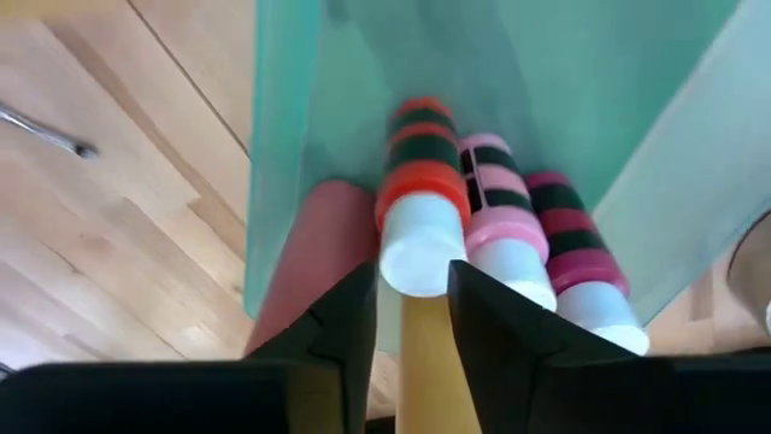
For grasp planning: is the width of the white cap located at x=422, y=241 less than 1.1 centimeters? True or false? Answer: false
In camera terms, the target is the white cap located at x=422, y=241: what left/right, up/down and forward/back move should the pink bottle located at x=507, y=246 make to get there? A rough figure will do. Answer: left 3 centimeters, up 0 centimeters and back 3 centimeters
